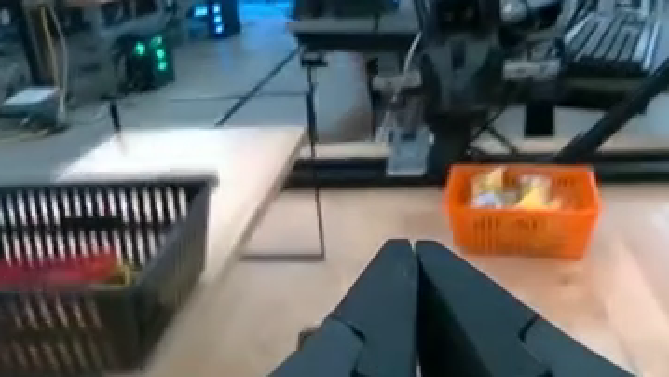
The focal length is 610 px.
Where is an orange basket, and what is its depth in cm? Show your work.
Position in the image: (507, 232)
Edge pixels: (445, 206), (598, 214)
Size in the image = sqrt((598 - 445)^2 + (214 - 206)^2) = 153 px
Real size: about 14.7 cm
Distance = focal length * real size / size in the image = 610 * 14.7 / 153 = 58.6 cm
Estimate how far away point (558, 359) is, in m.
0.064
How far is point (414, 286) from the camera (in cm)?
8.5
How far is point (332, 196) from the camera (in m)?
0.791
